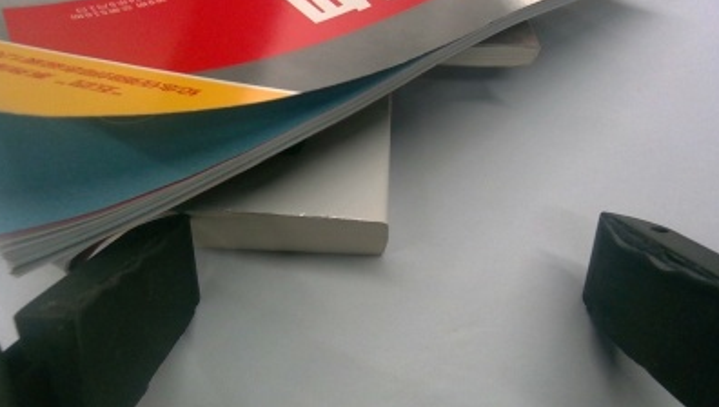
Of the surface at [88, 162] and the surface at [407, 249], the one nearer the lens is the surface at [88, 162].
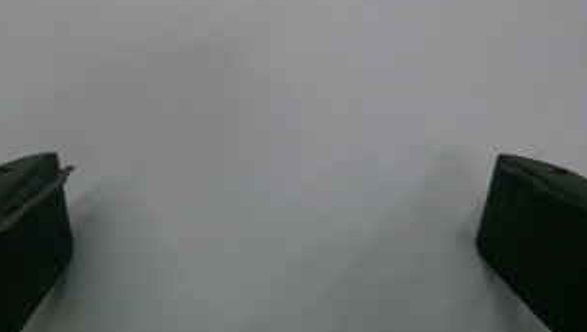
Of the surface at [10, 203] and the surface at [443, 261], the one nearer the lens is the surface at [10, 203].
